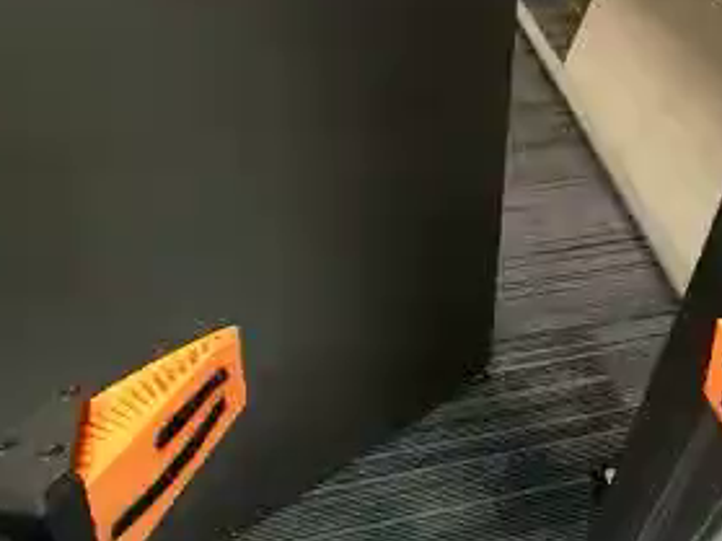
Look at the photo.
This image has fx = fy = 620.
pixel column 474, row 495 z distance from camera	1.00 m
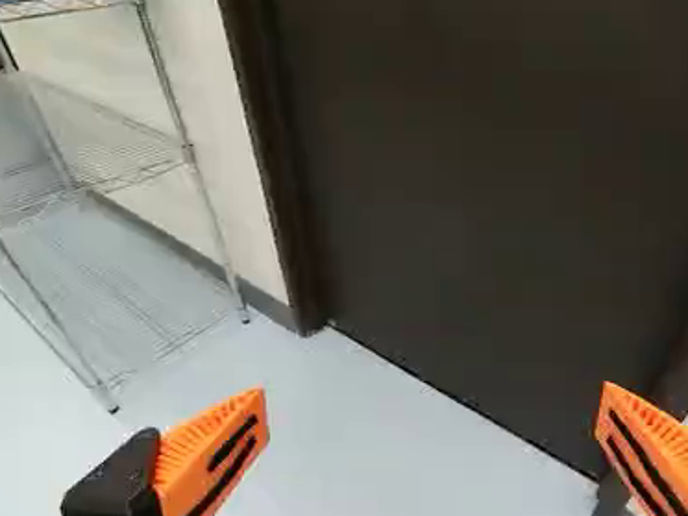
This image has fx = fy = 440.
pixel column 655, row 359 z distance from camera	0.65 m
